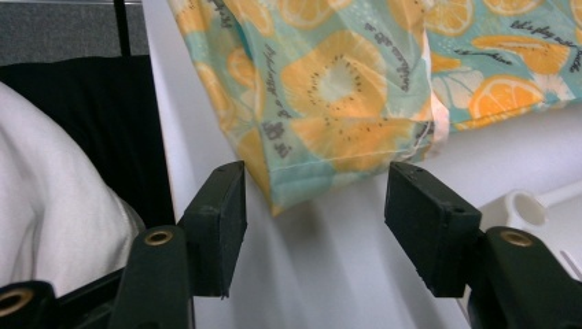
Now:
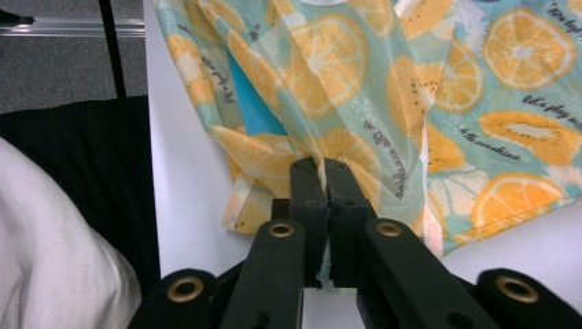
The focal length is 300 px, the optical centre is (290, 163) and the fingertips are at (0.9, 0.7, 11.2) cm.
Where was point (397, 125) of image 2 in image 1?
[398, 23]
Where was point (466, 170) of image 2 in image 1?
[463, 70]
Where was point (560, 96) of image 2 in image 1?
[546, 17]
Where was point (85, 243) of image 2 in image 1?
[96, 189]
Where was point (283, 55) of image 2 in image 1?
out of view
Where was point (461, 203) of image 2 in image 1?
[460, 98]
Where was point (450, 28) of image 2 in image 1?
out of view
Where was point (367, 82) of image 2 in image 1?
out of view
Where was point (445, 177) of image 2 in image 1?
[445, 75]
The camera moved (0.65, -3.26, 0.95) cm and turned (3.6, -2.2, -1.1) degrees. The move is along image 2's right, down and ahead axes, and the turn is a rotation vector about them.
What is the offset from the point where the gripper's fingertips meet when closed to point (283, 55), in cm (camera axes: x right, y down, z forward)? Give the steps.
In image 1: out of view, so can't triangulate
Depth by eye ≈ 12.9 cm
Right of the camera = (x − centre x) × depth / focal length = (283 − 290) × 12.9 / 300 = -0.3 cm
Down from the camera = (y − centre y) × depth / focal length = (55 − 163) × 12.9 / 300 = -4.6 cm
Offset = (right, down, depth) − fingertips = (-0.3, -4.6, 12.9) − (0.9, 0.7, 11.2) = (-1.2, -5.3, 1.7) cm
Between the fingers? no
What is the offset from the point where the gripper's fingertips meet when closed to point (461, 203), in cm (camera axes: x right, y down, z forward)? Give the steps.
In image 1: (460, 98)
Lens distortion: small
Without the rotation = (460, 98) rotated by (-3.6, 2.2, 1.1) degrees = (475, 120)
Parallax in y = 120 − 203 = -83 px
Pixels from centre = 120 − 163 = -43 px
Depth = (focal length × move down − pixels from centre × move ahead) / parallax = (300 × (-3.26) − (-43) × 0.95) / (-83) = (-978 − (-40.85)) / (-83) = -937.15 / (-83) = 11.3 cm
Right of the camera = (x − centre x) × depth / focal length = (461 − 290) × 11.3 / 300 = 6.4 cm
Down from the camera = (y − centre y) × depth / focal length = (203 − 163) × 11.3 / 300 = 1.5 cm
Offset = (right, down, depth) − fingertips = (6.4, 1.5, 11.3) − (0.9, 0.7, 11.2) = (5.5, 0.8, 0.1) cm
Between the fingers? no
